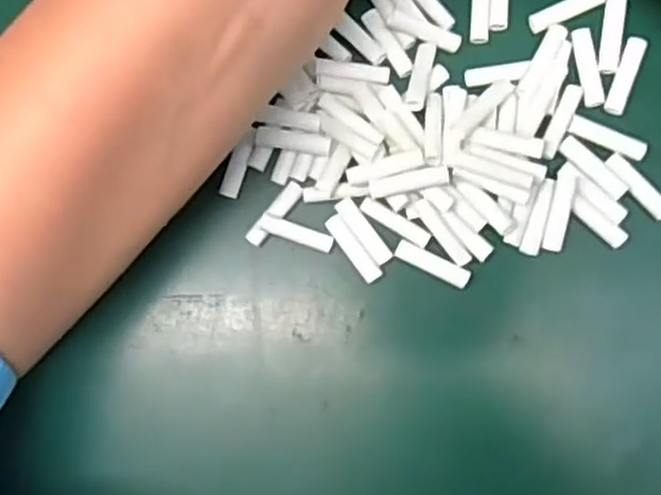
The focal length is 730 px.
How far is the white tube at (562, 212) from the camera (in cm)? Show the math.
Opposite edges: (571, 163), (550, 251)
True size ~ 2.6 cm
Size in pixels = sqrt((571 - 550)**2 + (251 - 163)**2) = 90 px
Depth = focal length * true size / size in pixels = 730 * 2.6 / 90 = 21.1 cm
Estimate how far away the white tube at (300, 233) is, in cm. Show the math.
Opposite edges: (259, 220), (331, 246)
True size ~ 2.3 cm
Size in pixels = sqrt((331 - 259)**2 + (246 - 220)**2) = 77 px
Depth = focal length * true size / size in pixels = 730 * 2.3 / 77 = 21.8 cm
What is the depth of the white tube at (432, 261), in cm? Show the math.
Opposite edges: (396, 247), (469, 282)
True size ~ 2.4 cm
Size in pixels = sqrt((469 - 396)**2 + (282 - 247)**2) = 81 px
Depth = focal length * true size / size in pixels = 730 * 2.4 / 81 = 21.6 cm
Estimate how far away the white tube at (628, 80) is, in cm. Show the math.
Opposite edges: (639, 37), (611, 114)
True size ~ 2.4 cm
Size in pixels = sqrt((639 - 611)**2 + (114 - 37)**2) = 82 px
Depth = focal length * true size / size in pixels = 730 * 2.4 / 82 = 21.4 cm
